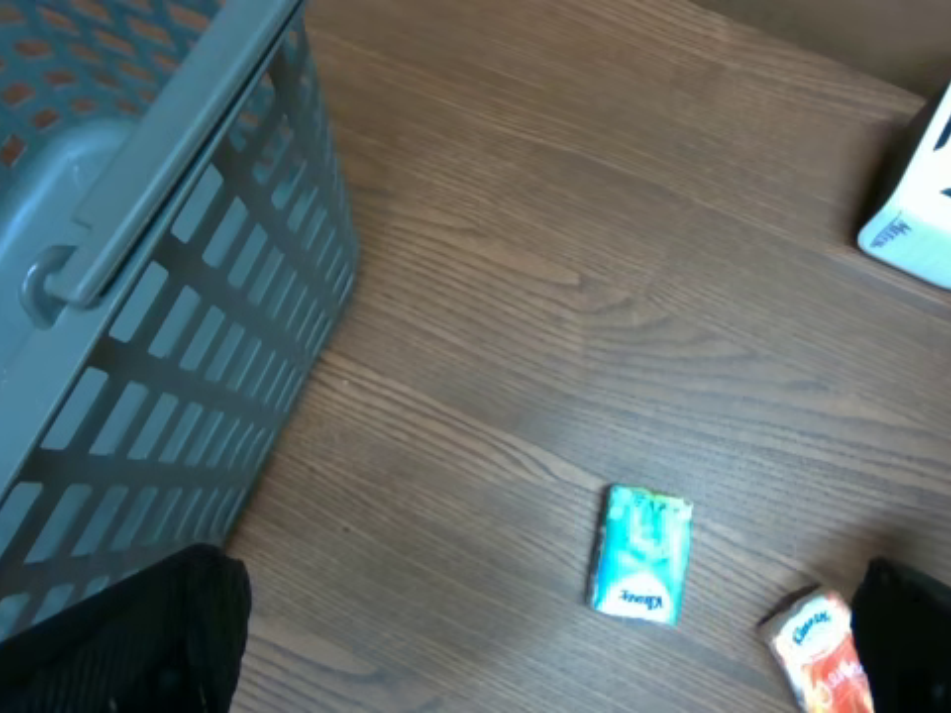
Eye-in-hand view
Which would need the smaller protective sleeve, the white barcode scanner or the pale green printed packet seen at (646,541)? The pale green printed packet.
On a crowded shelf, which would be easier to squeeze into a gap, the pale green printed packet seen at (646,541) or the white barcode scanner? The pale green printed packet.
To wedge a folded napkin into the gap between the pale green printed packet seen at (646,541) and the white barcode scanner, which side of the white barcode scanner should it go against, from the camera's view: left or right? Left.
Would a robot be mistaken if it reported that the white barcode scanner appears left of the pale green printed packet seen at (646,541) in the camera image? Yes.
